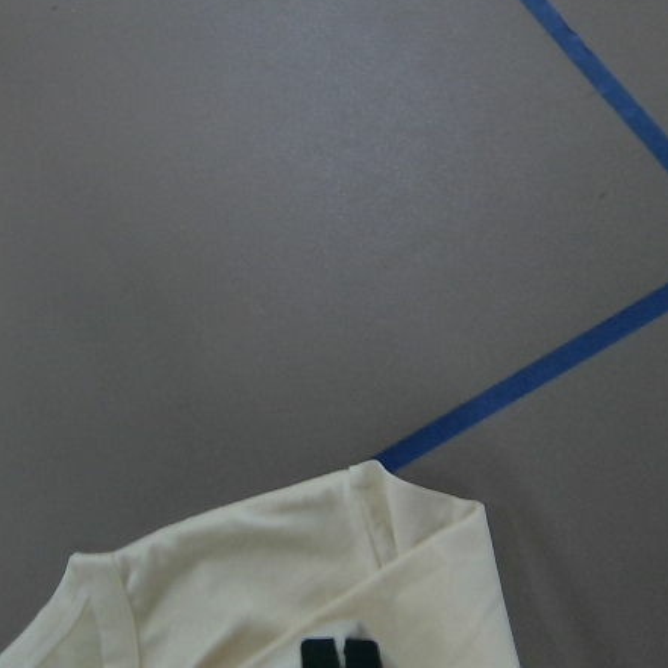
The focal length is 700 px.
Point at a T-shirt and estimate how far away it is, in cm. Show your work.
Location: (365, 550)
Endpoints: (68, 564), (494, 564)
Apparent span = 494 − 68 = 426 px
Physical span ≈ 18.4 cm
Depth = focal length × physical span ÷ apparent span = 700 × 18.4 ÷ 426 = 30.2 cm
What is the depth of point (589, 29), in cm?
33.3
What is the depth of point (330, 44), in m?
0.365
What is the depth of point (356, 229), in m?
0.335
